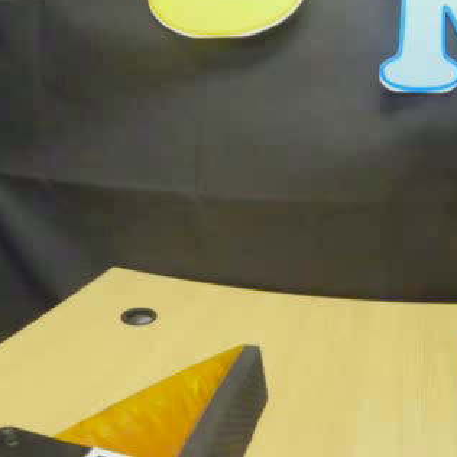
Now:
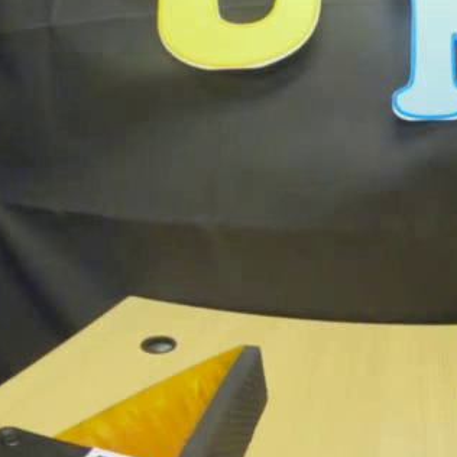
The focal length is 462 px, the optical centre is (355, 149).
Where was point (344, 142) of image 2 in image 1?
[331, 113]
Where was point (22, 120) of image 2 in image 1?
[11, 90]
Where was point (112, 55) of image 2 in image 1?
[101, 24]
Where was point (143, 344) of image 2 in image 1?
[124, 316]
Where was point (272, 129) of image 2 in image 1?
[259, 99]
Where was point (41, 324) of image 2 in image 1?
[25, 294]
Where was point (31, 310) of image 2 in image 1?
[15, 279]
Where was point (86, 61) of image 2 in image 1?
[75, 30]
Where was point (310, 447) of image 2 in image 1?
[285, 422]
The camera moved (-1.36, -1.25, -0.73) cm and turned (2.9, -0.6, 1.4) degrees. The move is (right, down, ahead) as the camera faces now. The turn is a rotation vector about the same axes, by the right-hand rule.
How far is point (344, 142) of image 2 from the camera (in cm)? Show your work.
Same point in image 1: (331, 113)
Lens distortion: small
Corrected for the turn = (331, 113) rotated by (-2.9, 0.6, -1.4) degrees = (335, 137)
Disparity in x = 335 − 344 = -9 px, too small to triangulate
Depth ≈ 69.6 cm
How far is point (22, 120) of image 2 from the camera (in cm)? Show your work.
Same point in image 1: (11, 90)
Lens distortion: too large to triangulate
Depth ≈ 71.3 cm
